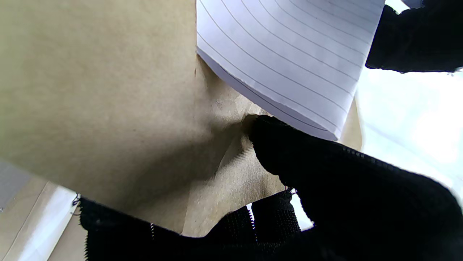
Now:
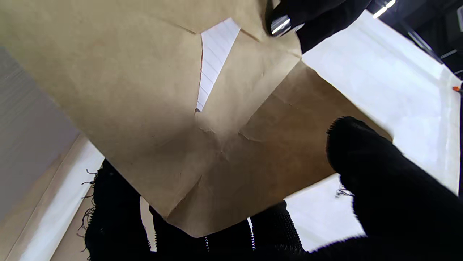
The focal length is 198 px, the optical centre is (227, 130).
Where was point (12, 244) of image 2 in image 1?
[17, 230]
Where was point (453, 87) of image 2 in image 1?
out of view
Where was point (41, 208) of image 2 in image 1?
[45, 196]
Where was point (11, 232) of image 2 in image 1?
[16, 219]
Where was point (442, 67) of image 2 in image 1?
out of view
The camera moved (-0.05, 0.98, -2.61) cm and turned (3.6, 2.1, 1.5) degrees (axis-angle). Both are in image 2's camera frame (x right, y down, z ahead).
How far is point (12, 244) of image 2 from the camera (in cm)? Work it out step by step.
In image 1: (17, 230)
Lens distortion: too large to triangulate
Estimated depth ≈ 39.1 cm
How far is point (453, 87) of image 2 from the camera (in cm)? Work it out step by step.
In image 1: out of view, so can't triangulate
Estimated depth ≈ 87.7 cm
